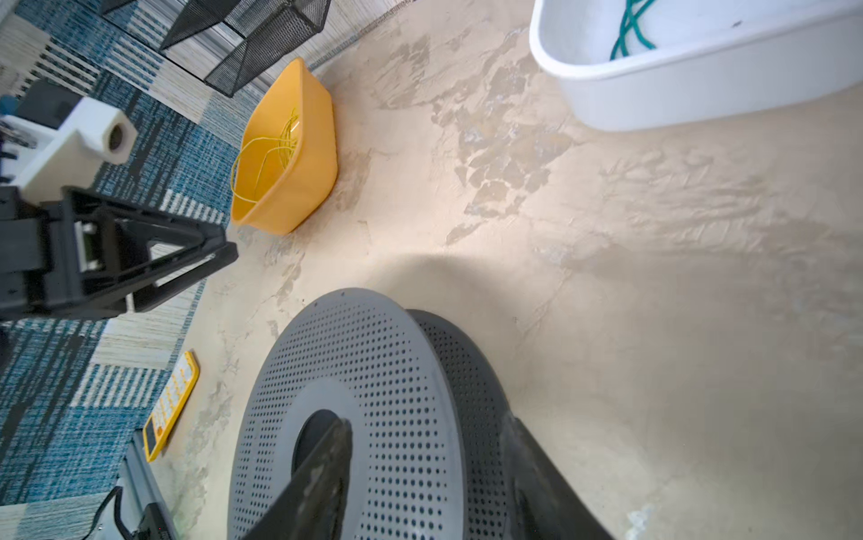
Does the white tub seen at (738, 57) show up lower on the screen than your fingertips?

No.

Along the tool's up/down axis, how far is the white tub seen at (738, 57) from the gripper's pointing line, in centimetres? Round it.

10 centimetres up.

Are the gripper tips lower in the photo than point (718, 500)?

No.

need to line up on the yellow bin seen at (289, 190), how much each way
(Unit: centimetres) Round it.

16 centimetres to the left, 0 centimetres up.

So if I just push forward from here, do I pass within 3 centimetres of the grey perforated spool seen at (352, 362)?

No.

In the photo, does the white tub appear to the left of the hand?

No.

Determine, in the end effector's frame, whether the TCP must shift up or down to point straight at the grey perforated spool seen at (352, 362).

Down.

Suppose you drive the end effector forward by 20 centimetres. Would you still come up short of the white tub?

No.

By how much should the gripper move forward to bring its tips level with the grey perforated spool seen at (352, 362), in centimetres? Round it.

8 centimetres.

